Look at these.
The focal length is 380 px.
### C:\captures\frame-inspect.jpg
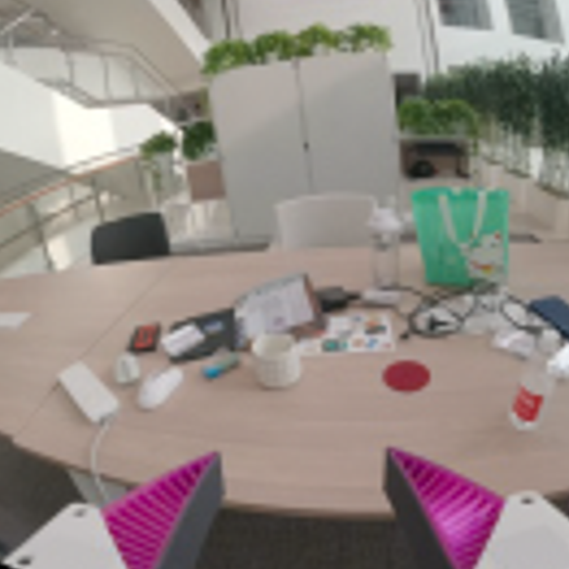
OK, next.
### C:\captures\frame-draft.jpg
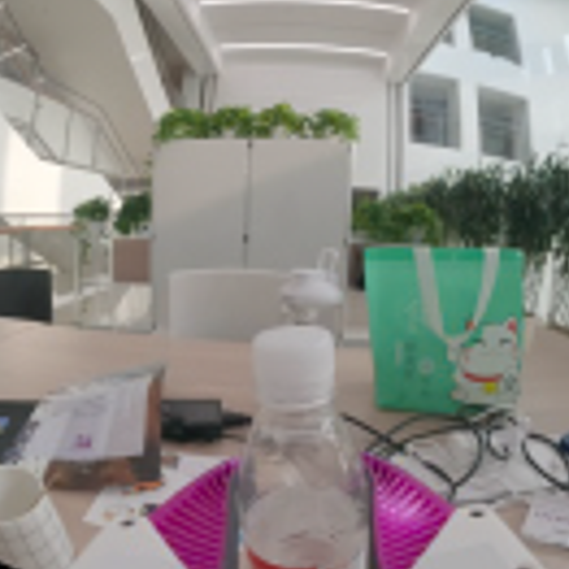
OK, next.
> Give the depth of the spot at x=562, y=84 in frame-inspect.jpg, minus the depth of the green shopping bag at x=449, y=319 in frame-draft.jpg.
1.87 meters.
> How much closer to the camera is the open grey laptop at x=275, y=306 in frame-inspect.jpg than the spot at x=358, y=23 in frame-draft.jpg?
5.25 meters.
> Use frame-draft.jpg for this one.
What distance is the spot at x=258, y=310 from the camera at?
0.96 meters.
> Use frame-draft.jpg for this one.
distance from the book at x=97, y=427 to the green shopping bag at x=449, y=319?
0.49 meters.
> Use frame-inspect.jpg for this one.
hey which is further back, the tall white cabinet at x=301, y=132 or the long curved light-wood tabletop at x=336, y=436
The tall white cabinet.
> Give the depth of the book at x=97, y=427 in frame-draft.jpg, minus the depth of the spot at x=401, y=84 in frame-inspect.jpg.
-6.67 meters.
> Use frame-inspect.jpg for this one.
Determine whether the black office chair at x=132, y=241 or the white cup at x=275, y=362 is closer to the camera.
The white cup.
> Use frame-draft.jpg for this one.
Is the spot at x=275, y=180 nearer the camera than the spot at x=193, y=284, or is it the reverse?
The spot at x=193, y=284.
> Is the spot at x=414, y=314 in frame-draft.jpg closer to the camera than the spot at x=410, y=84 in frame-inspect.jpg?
Yes.
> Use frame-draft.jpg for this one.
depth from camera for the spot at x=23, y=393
0.50 meters.
